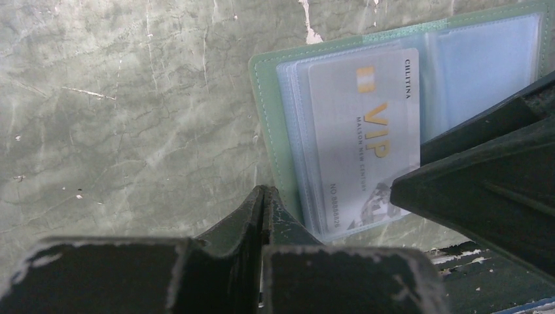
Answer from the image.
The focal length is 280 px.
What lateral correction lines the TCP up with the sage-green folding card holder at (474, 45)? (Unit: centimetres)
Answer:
Something like 10.6 cm to the right.
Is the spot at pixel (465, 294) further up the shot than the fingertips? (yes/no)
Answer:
No.
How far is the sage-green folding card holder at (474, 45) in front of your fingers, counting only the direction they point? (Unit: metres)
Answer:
Approximately 0.055 m.
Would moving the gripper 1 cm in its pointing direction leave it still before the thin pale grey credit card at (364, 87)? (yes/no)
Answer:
Yes
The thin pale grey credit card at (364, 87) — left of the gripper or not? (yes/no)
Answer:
No
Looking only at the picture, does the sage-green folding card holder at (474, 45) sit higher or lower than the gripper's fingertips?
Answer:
The sage-green folding card holder at (474, 45) is higher in the picture.
